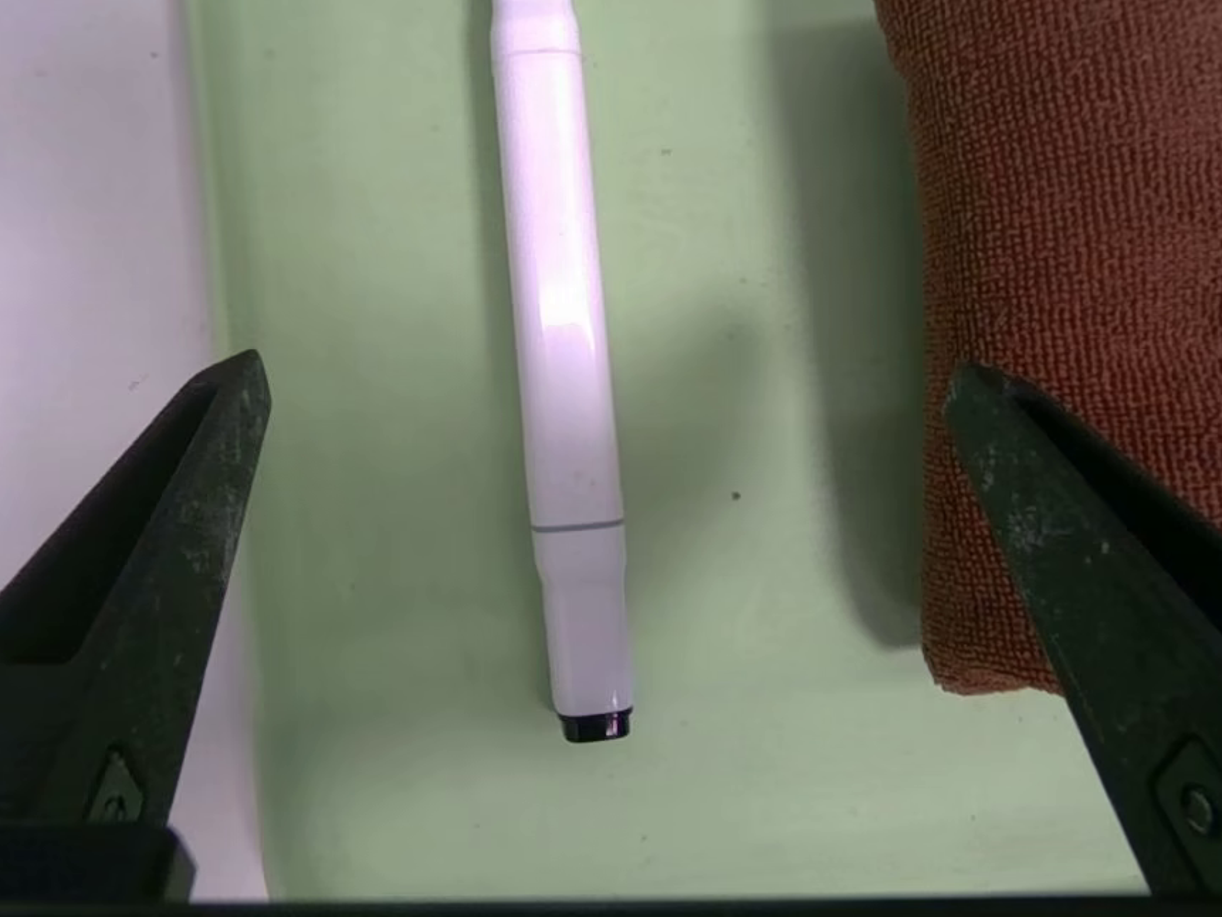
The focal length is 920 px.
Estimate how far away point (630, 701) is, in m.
0.15
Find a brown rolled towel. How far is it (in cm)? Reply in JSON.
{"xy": [1161, 250], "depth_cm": 12.0}
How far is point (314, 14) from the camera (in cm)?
16.5
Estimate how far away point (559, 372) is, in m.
0.15
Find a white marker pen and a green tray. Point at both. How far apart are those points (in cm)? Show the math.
White marker pen: pixel (557, 322), depth ≈ 15.2 cm
Green tray: pixel (366, 606), depth ≈ 16.4 cm
Offset across the image ≈ 6.0 cm
Depth offset = 16.4 - 15.2 = 1.2 cm
Total distance = sqrt(offset across the image^2 + depth offset^2) = sqrt(6.0^2 + 1.2^2) = 6.1 cm
